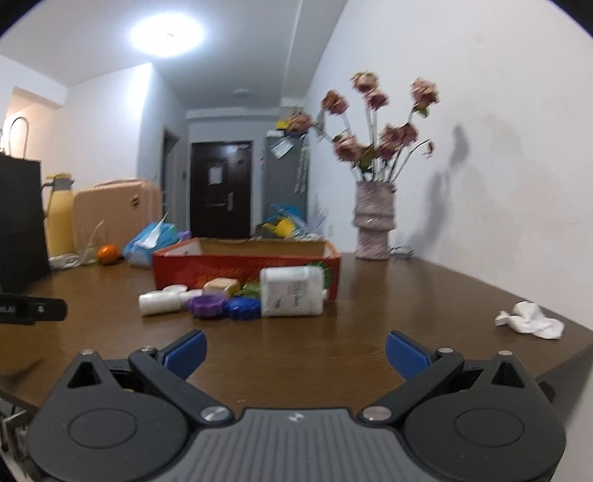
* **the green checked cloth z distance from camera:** No green checked cloth in this image
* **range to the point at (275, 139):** 3.179 m
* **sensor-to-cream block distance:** 0.414 m
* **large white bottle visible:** Yes
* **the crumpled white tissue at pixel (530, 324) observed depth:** 0.302 m
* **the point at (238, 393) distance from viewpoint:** 0.210 m
